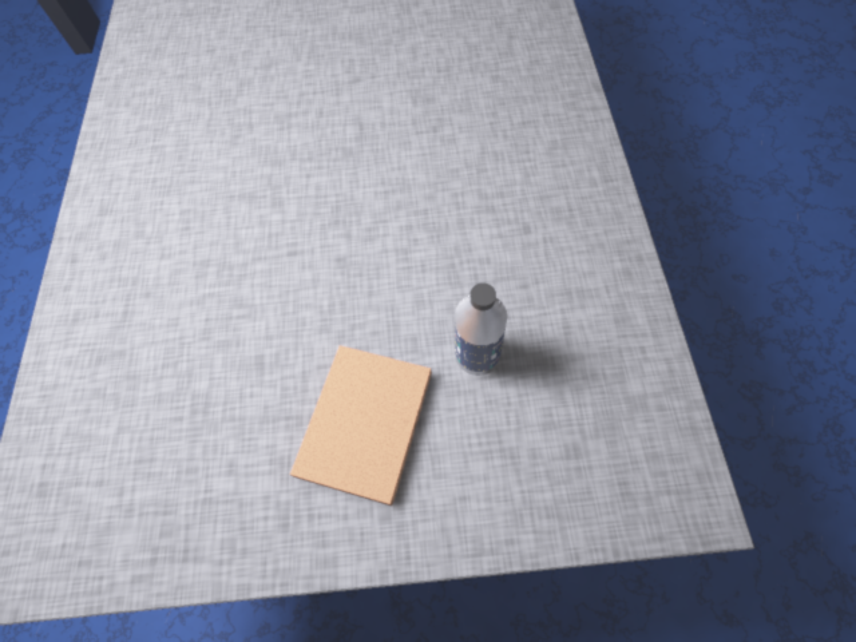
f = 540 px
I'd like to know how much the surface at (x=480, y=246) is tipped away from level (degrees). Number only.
0
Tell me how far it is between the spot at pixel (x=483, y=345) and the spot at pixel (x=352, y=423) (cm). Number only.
20.8
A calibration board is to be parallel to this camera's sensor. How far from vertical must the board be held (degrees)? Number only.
64
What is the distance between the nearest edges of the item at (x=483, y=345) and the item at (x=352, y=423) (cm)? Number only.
4.0
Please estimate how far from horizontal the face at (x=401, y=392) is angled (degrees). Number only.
0
